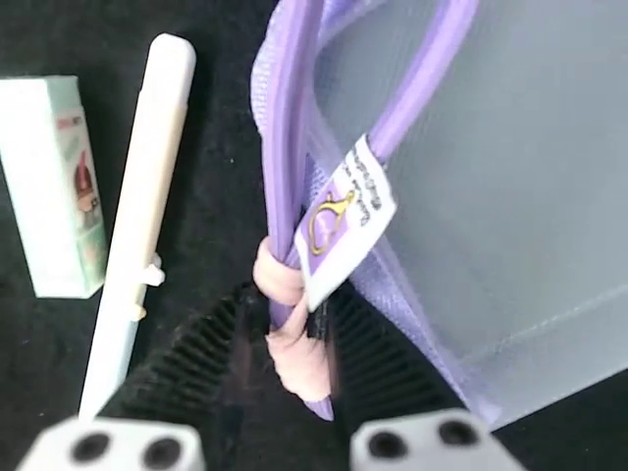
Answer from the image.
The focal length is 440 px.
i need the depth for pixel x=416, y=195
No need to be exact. About 14 cm.
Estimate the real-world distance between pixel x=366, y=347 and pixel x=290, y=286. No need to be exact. About 3 cm.
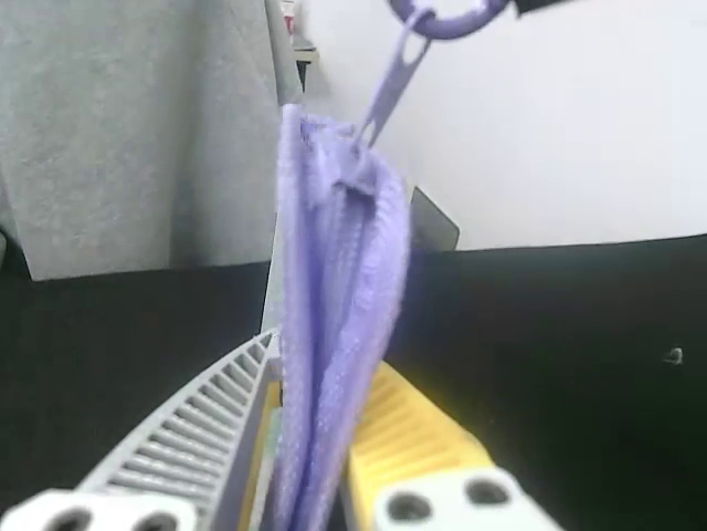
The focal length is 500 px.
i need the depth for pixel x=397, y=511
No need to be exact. About 7 cm.
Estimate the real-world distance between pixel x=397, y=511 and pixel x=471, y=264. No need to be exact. About 38 cm.
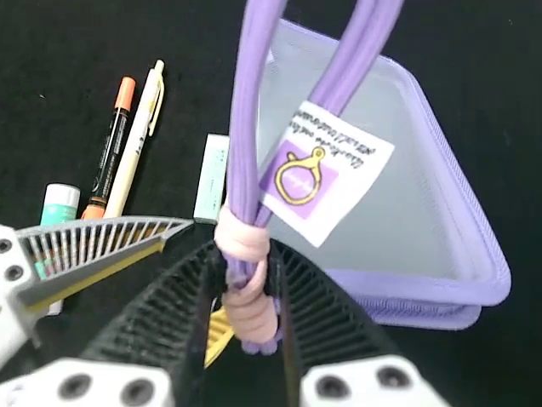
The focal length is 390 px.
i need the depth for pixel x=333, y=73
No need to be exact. About 10 cm.
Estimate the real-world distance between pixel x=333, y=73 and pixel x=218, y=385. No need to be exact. About 21 cm.
